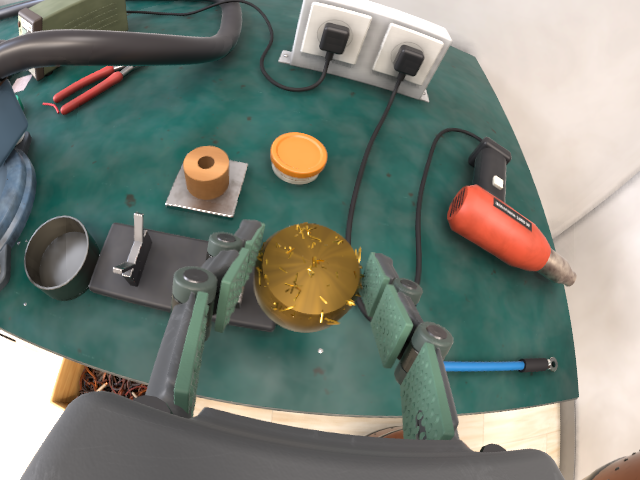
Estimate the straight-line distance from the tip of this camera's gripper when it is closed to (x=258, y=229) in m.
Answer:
0.037

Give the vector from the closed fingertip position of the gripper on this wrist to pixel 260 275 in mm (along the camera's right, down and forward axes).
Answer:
(-29, 3, 4)

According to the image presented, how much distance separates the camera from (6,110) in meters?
0.208

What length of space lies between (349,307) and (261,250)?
0.195ft

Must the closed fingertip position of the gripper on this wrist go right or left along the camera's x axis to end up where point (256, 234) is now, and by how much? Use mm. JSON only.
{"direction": "left", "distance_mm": 29}

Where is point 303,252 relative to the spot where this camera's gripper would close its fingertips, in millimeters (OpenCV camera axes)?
(-6, -10, 8)

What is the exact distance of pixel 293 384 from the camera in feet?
0.803

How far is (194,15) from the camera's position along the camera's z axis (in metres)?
0.493

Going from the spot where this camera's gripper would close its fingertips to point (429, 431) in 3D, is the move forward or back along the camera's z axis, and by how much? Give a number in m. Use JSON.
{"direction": "back", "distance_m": 0.093}

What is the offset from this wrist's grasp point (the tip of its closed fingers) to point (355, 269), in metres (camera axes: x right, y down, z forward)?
(0.024, 0.000, 0.015)

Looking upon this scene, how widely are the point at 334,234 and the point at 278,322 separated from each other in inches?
2.43

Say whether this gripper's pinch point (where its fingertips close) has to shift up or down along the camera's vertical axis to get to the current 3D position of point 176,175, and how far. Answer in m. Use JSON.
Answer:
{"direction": "up", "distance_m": 0.084}

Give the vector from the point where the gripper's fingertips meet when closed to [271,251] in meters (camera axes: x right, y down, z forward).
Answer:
(-0.023, -0.010, 0.009)

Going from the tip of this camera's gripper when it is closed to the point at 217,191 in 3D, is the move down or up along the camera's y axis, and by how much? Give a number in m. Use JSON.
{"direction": "up", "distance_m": 0.063}

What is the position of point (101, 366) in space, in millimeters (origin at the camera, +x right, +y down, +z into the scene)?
(-180, 104, 211)

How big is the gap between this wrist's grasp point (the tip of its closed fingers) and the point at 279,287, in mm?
20

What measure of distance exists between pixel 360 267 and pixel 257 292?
0.202 feet

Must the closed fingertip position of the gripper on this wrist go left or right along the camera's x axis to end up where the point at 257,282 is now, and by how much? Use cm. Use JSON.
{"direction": "left", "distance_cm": 3.1}

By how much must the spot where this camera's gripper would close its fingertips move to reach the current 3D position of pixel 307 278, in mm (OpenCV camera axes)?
(-3, 4, 1)

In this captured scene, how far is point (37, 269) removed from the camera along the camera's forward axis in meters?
0.222
